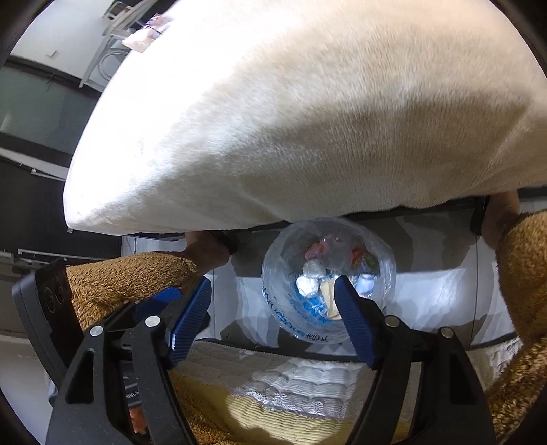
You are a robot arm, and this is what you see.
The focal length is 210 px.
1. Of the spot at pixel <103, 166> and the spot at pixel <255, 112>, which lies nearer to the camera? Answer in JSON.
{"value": "spot at pixel <255, 112>"}
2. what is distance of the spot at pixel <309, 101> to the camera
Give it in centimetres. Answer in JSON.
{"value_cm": 7.6}
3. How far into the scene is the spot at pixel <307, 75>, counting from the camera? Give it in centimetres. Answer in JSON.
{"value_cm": 7.0}
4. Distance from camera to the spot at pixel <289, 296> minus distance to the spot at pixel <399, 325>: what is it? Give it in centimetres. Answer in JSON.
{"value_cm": 40.1}
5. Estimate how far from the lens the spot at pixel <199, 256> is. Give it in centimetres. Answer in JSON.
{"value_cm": 50.0}
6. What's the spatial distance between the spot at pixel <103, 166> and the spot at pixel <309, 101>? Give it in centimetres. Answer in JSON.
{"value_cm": 23.7}
